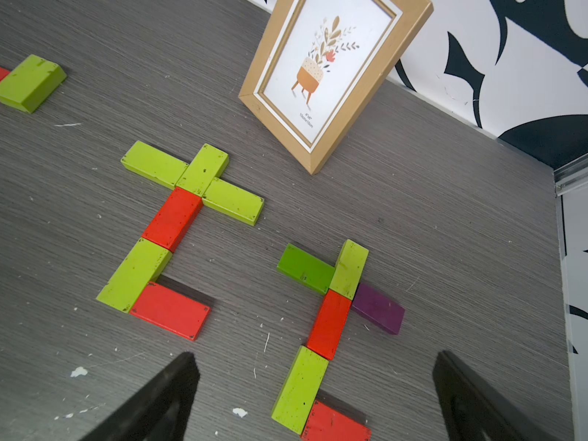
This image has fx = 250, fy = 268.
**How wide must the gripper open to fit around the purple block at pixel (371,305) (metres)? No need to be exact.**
0.03 m

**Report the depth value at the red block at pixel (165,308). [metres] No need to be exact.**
0.22 m

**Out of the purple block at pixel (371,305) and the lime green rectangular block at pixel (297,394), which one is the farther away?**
The purple block

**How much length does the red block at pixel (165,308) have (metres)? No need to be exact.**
0.06 m

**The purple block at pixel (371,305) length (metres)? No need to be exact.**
0.06 m

